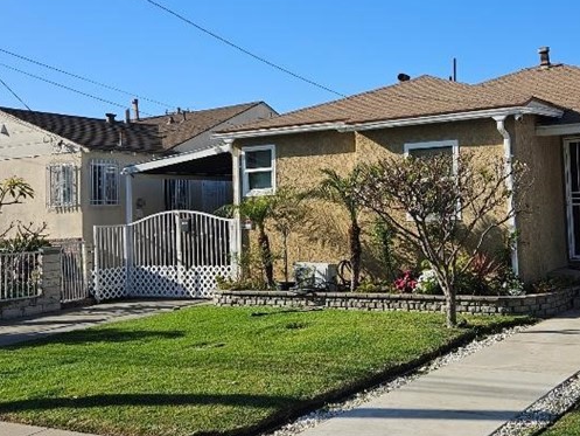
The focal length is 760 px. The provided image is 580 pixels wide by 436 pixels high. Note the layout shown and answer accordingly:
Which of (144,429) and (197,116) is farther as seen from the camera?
(197,116)

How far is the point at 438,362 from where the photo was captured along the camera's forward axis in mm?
8663

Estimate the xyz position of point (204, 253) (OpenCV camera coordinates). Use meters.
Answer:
(-1.78, 0.72, 16.18)

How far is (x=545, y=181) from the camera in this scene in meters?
13.2

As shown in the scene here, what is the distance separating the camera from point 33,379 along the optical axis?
28.1 ft

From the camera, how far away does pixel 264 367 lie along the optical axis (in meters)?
8.36

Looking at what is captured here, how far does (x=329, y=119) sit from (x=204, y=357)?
21.4 ft

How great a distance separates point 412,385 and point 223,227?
8.74 metres

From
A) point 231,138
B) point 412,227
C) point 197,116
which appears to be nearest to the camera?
point 412,227

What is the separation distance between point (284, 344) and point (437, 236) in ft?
11.9

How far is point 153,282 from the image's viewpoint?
16890mm

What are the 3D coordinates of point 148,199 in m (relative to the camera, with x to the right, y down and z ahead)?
(-4.01, -0.56, 21.93)

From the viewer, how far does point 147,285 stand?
17.0 metres

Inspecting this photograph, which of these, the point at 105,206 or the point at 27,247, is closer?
the point at 27,247

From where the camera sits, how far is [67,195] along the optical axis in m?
21.0

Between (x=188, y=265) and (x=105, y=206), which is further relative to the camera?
(x=105, y=206)

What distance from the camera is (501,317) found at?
10973mm

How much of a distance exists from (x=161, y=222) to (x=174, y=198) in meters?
5.74

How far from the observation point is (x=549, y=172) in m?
13.4

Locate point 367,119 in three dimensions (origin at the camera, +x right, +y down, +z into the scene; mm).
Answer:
(1392, -1771, 13553)

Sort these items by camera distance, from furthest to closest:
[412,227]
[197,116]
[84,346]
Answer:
[197,116], [412,227], [84,346]

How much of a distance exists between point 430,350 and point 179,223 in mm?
8597

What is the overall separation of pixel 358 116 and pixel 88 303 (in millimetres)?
7052
